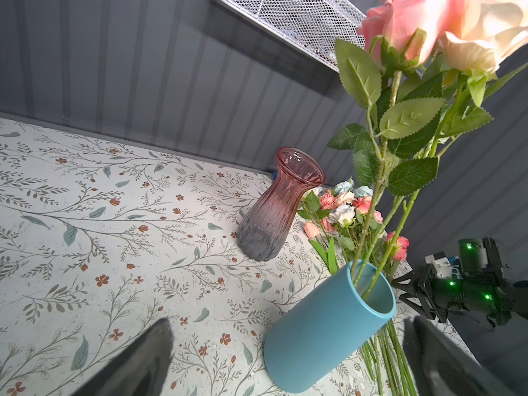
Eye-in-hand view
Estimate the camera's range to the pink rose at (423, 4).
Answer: Approximately 16.9 centimeters
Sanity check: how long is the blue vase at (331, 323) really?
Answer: Approximately 22.0 centimeters
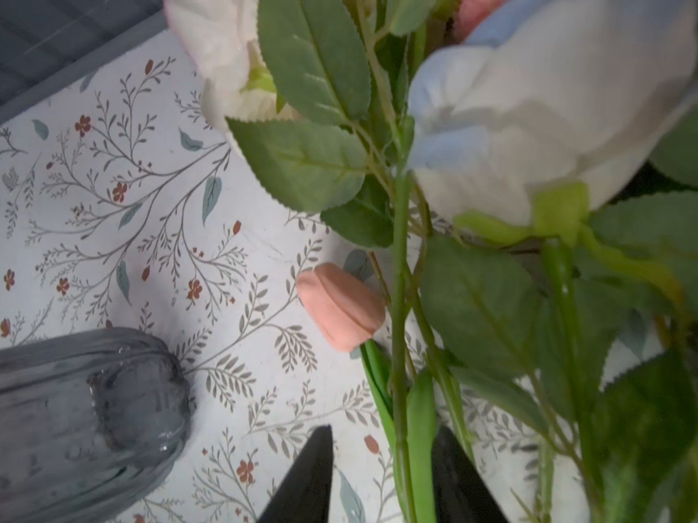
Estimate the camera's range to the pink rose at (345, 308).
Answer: Approximately 14.2 centimeters
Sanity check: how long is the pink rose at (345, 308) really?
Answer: Approximately 4.1 centimeters
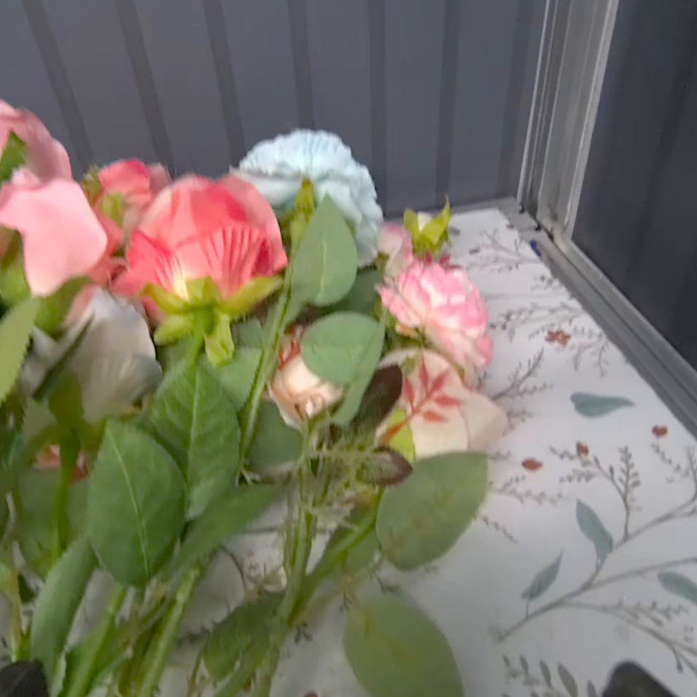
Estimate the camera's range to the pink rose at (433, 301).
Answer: Approximately 26.5 centimeters
